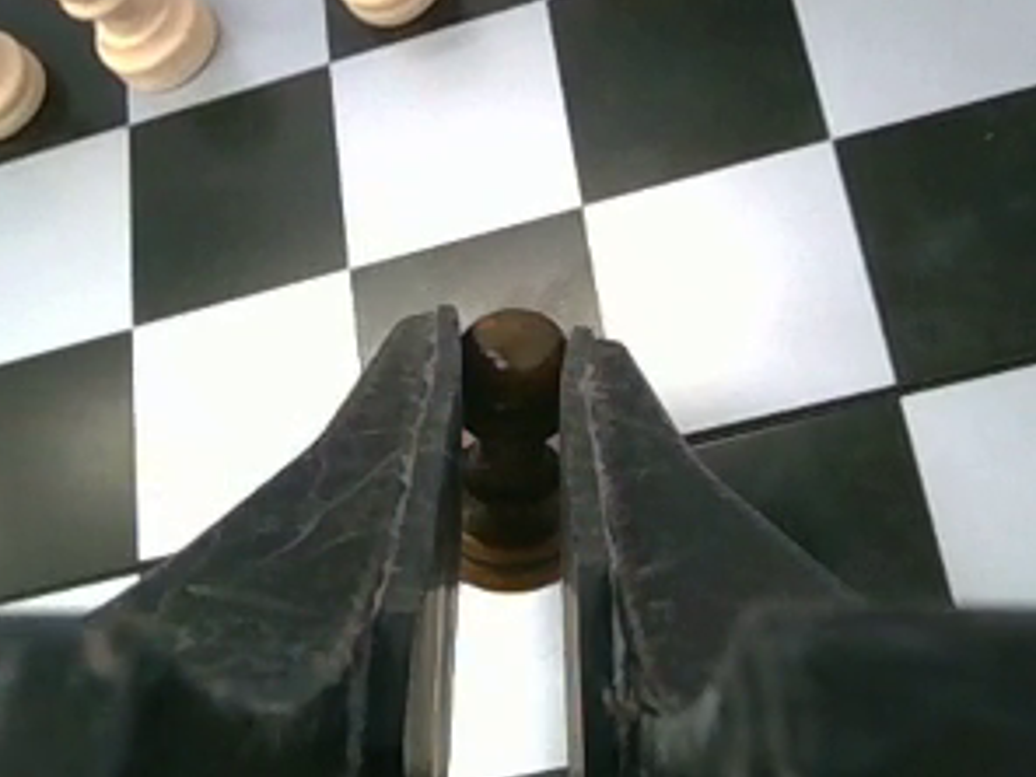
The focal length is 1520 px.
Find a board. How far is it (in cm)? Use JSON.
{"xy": [1030, 138], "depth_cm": 17.6}
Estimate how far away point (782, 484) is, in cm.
16.9
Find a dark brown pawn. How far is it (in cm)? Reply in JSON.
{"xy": [516, 344], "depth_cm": 14.4}
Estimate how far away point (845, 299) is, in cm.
17.5
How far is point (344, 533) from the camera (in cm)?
9.2
